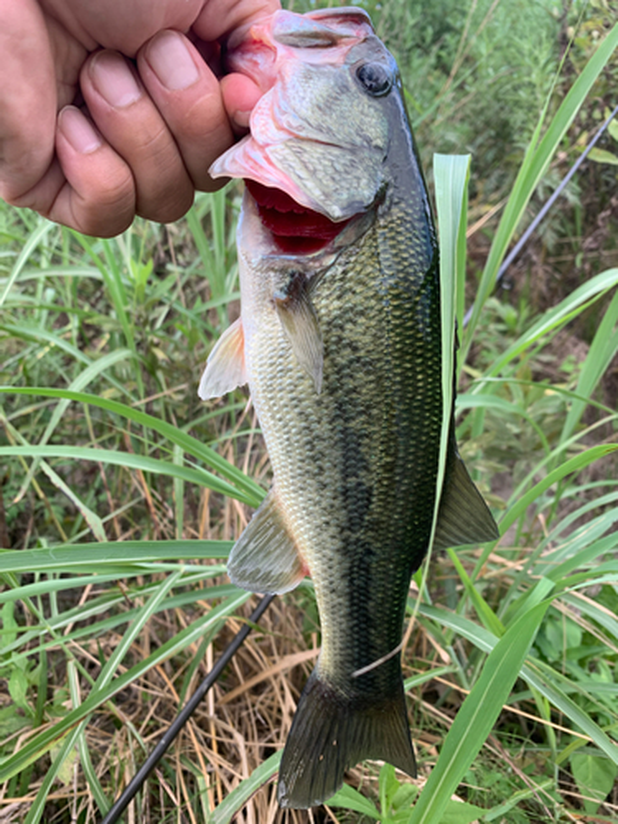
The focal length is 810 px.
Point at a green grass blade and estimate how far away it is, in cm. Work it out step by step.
Position in the image: (449, 287)
Edge pixels: (429, 544), (452, 155)
Apparent size = sqrt((452 - 429)**2 + (544 - 155)**2) = 390 px
True size ~ 11.3 cm
Depth = focal length * true size / apparent size = 810 * 11.3 / 390 = 23.5 cm
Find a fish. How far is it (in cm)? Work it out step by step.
Position in the image: (338, 378)
Edge pixels: (318, 15), (338, 786)
Apparent size = sqrt((338 - 318)**2 + (786 - 15)**2) = 771 px
True size ~ 26.8 cm
Depth = focal length * true size / apparent size = 810 * 26.8 / 771 = 28.2 cm
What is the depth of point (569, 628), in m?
0.373
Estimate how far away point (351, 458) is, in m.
0.278
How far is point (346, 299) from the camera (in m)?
0.272
